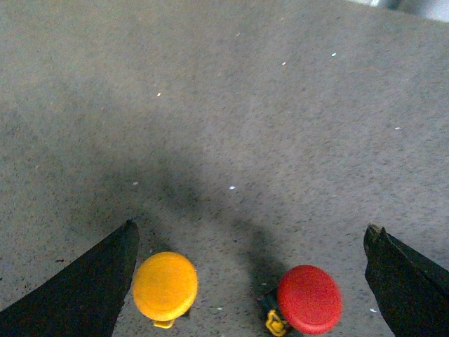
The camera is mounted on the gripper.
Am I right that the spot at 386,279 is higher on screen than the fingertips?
No.
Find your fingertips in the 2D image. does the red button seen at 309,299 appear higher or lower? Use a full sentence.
In the 2D image, the red button seen at 309,299 appears lower than the fingertips.
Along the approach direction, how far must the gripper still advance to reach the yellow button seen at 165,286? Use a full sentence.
Counting only the direction the gripper points, the yellow button seen at 165,286 is ahead of the jaw tips by 1.1 in.
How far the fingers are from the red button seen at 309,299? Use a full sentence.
Distance from the claw tips to the red button seen at 309,299 is estimated at 3.4 in.
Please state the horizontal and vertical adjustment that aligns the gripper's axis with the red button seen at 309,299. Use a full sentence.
Aligning the claw with the red button seen at 309,299 in the end effector's frame takes 1.6 in right and 2.9 in down.
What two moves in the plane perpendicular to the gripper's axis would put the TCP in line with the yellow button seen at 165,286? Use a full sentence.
The in-plane displacement from the gripper axis to the yellow button seen at 165,286 amounts to 1.6 in left and 2.6 in down.
